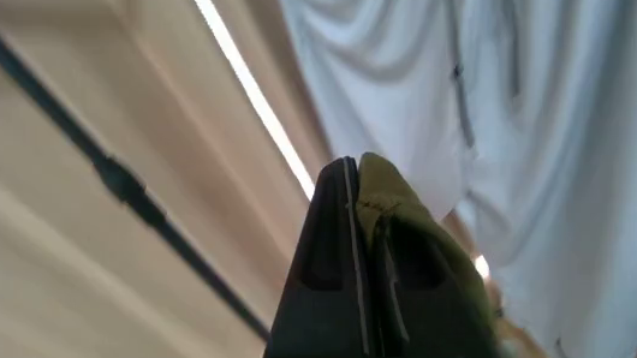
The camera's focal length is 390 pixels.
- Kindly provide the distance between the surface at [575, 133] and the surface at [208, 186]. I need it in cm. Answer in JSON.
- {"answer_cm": 52.9}
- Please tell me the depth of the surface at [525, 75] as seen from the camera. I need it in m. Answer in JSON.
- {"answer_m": 0.340}
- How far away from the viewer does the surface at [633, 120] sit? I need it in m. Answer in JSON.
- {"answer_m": 0.290}
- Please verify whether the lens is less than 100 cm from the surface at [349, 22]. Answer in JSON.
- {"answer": true}
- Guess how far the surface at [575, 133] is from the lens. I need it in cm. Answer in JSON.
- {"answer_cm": 34.5}
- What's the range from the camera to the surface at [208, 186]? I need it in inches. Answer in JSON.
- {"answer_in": 26.4}
